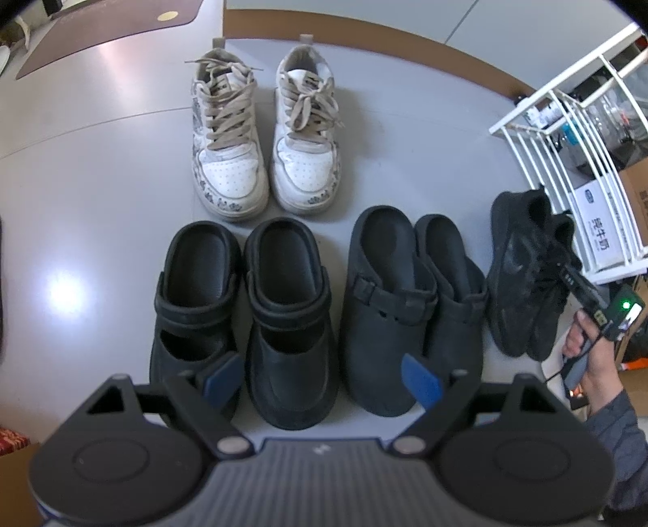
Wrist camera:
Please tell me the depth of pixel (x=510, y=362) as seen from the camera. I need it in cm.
Roughly 48.1cm from the viewpoint.
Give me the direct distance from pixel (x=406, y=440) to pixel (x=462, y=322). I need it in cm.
Estimated: 35.4cm.
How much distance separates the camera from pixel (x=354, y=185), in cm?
Approximately 46.4cm.
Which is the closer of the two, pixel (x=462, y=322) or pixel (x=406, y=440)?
That's pixel (x=406, y=440).
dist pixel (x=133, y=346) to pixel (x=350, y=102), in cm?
Straight line: 55.8cm.
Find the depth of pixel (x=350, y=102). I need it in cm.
I'd say 49.8cm.
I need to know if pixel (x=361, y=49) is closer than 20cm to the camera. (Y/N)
N
